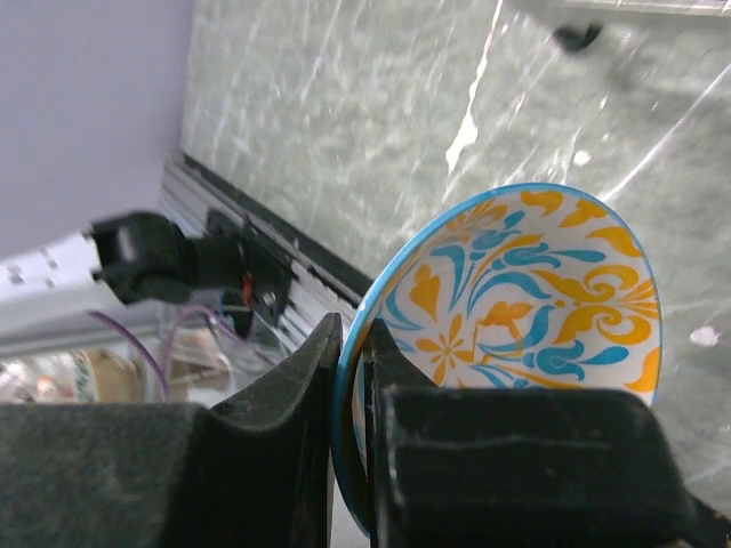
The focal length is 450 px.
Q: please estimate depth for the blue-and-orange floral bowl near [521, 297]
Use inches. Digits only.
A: 6.8
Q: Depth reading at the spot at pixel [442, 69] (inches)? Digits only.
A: 12.1
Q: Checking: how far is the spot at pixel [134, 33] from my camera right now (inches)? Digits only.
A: 23.8
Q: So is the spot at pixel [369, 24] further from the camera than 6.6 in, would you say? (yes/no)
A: yes
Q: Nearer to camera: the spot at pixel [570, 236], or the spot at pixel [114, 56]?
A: spot at pixel [570, 236]
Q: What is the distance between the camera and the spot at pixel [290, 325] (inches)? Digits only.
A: 18.3
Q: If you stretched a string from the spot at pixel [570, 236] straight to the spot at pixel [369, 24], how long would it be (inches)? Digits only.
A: 11.2
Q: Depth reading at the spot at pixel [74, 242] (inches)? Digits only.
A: 16.2
